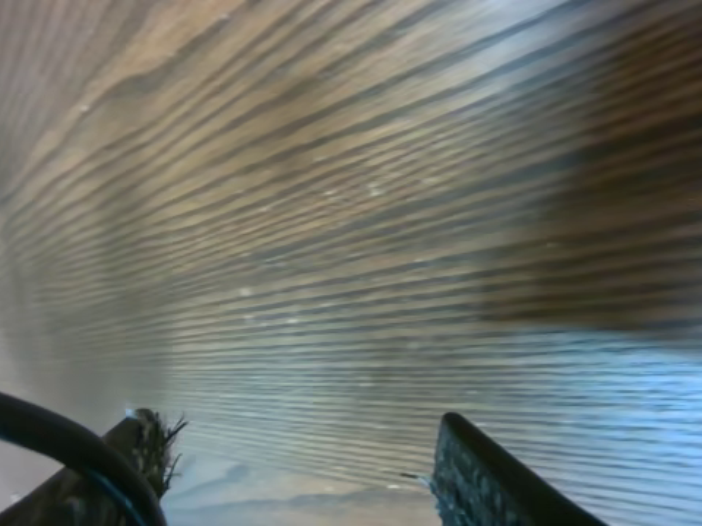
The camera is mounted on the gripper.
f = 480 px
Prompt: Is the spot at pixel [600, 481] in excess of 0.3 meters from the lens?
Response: nope

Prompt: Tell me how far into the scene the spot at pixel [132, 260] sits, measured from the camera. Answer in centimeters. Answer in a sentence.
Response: From the viewpoint of this photo, the spot at pixel [132, 260] is 18.7 centimeters away.

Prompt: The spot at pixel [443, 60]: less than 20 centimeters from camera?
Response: yep

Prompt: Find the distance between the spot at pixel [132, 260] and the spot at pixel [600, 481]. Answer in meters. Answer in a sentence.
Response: Taking depth into account, the spot at pixel [132, 260] and the spot at pixel [600, 481] are 0.172 meters apart.

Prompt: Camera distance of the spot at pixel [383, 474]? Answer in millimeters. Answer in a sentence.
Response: Looking through the camera, the spot at pixel [383, 474] is about 157 millimeters away.

